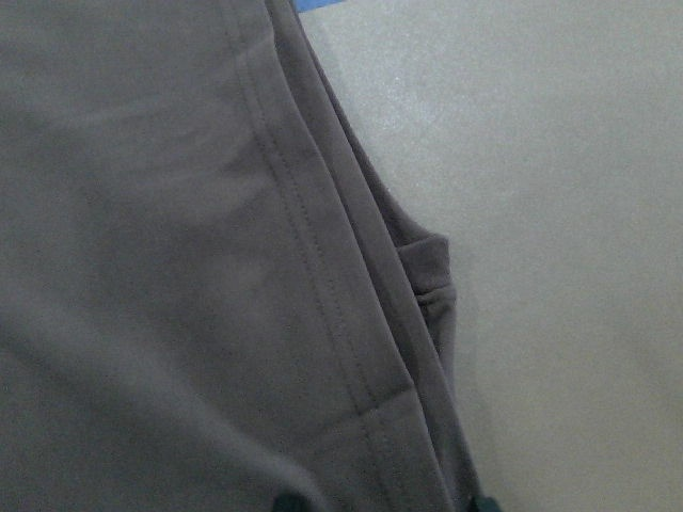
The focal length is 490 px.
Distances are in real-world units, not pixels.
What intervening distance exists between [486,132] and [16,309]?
0.189 metres

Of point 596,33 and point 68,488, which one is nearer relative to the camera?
point 68,488

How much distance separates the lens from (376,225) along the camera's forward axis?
0.177 meters

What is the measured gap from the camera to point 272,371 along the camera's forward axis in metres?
0.166

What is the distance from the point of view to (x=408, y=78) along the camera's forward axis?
0.204 metres

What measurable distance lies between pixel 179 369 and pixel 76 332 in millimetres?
42

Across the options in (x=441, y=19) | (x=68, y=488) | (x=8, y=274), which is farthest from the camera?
(x=441, y=19)

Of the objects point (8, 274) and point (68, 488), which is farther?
point (8, 274)

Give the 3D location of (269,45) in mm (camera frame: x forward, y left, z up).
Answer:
(205, 31, 87)

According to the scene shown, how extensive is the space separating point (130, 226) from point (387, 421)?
0.119 meters

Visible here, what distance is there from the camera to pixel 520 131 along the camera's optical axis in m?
0.192

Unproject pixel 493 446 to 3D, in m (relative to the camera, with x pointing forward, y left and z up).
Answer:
(0.157, -0.048, -0.061)

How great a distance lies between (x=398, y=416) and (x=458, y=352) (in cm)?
3.1

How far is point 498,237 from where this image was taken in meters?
0.179

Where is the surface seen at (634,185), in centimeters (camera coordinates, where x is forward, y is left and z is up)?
(18.1, -10.7, 2.5)

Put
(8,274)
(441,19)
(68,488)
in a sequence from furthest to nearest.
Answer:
(441,19)
(8,274)
(68,488)

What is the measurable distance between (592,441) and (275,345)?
0.349 ft

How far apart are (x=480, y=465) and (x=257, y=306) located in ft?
0.295

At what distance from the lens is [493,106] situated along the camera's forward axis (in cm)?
19.6

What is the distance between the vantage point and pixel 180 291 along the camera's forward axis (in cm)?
17.8

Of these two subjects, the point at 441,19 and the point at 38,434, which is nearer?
the point at 38,434

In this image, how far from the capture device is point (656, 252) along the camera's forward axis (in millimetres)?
172

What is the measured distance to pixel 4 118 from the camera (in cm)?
21.0
